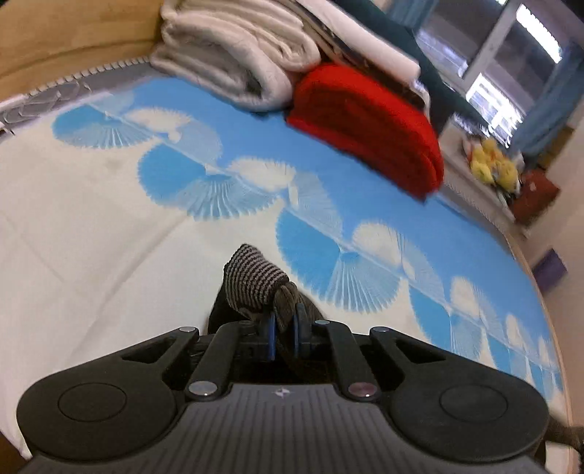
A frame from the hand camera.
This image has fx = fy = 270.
Estimate how far from the lens the spot at pixel column 321, row 458 is.
39 millimetres
distance from camera to the bed sheet at column 110, row 237?
297 millimetres
Give the range difference of the spot at pixel column 499, row 198 relative to the spot at pixel column 54, row 306.
992 millimetres
Estimate the camera's range to the spot at pixel column 223, row 220.
407 millimetres
Quick check: how far is the bed sheet at column 110, row 237 from the spot at pixel column 54, row 306?
119 millimetres
What depth does the camera see the folded red blanket at column 368, row 128 at?
728 millimetres
